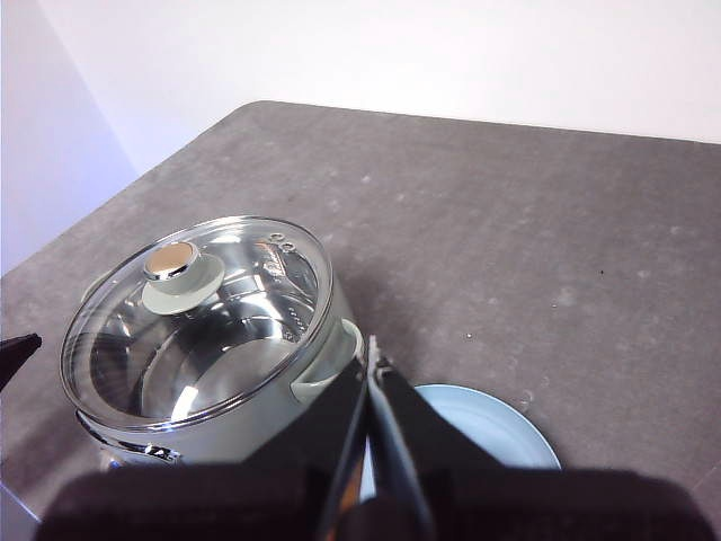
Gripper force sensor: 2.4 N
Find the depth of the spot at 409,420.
About 93 millimeters.

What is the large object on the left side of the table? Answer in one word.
Pot

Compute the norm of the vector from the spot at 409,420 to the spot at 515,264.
About 523 millimeters.

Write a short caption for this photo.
Lidded pot and blue plate on a gray table

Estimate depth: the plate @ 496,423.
About 444 millimeters.

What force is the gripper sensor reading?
2.4 N

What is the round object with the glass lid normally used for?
Cooking food

